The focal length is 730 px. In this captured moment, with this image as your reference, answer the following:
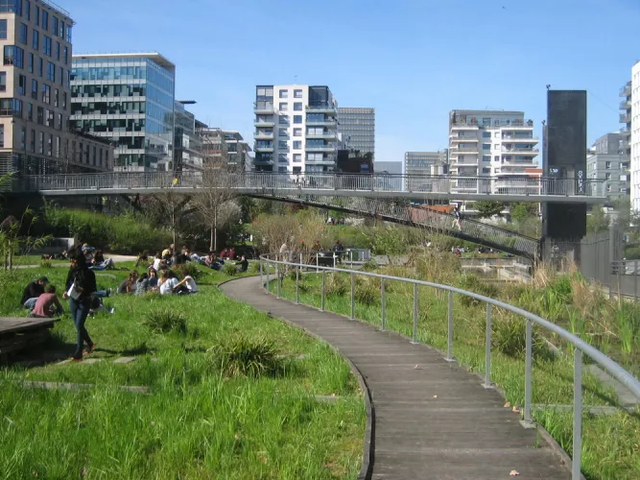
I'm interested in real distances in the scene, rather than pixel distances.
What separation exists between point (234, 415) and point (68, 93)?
76.4 meters

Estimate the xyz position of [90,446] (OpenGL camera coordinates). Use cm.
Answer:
(-181, -163, -581)

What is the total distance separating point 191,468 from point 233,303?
12140 mm

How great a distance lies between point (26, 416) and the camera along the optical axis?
21.7ft

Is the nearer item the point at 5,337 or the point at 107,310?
the point at 5,337

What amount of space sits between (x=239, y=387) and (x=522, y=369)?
3535 millimetres

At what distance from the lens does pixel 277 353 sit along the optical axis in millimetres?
9838

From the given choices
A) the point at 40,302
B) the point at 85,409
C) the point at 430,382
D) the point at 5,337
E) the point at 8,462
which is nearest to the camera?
the point at 8,462

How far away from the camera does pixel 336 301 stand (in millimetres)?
18277

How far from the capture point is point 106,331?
13.5 meters

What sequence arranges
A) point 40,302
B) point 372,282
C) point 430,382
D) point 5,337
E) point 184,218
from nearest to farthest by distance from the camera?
1. point 430,382
2. point 5,337
3. point 40,302
4. point 372,282
5. point 184,218

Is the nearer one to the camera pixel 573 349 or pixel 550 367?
pixel 573 349

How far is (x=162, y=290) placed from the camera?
2042cm

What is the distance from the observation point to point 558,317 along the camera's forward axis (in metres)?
16.0

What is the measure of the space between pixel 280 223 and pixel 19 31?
134 ft

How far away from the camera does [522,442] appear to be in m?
6.08

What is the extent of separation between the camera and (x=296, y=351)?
36.2ft

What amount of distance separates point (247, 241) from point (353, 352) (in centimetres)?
5350

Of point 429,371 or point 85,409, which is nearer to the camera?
point 85,409

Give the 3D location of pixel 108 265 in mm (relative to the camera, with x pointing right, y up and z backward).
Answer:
(-8511, -1026, -29635)

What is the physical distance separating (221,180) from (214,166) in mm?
2959

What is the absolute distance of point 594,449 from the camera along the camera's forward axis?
6.05 m

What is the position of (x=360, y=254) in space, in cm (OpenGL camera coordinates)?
(215, -79, -3890)
